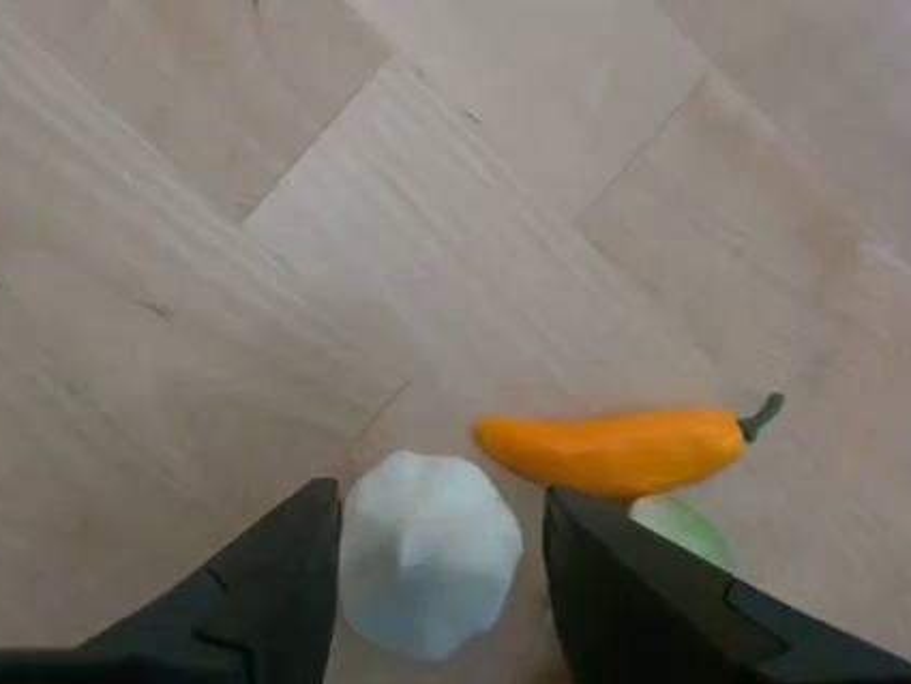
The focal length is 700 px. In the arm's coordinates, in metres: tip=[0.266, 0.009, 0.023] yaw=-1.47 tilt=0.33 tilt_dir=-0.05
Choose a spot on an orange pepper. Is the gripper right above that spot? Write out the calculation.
Orange pepper: at (618, 449)
Spot straight below the gripper: (440, 494)
Offset right in the image ≈ 0.037 m
Offset up in the image ≈ 0.006 m
Image right, in the arm's axes = (cos(yaw), sin(yaw)) = (cos(-1.47), sin(-1.47)) = (0.101, -0.995)
Image up, in the arm's axes = (-sin(yaw), cos(yaw)) = (0.995, 0.101)
Move = offset right · image right + offset up · image up = 0.037 · (0.101, -0.995) + 0.006 · (0.995, 0.101) = (0.010, -0.036) m
Target = tip + move = (0.266, 0.009) + (0.010, -0.036) = (0.276, -0.027) m
Distance to move = √(0.010² + (-0.036)²) = 0.037 m
Lined up (within 0.02 m)? 0.037 ≥ 0.02, so no
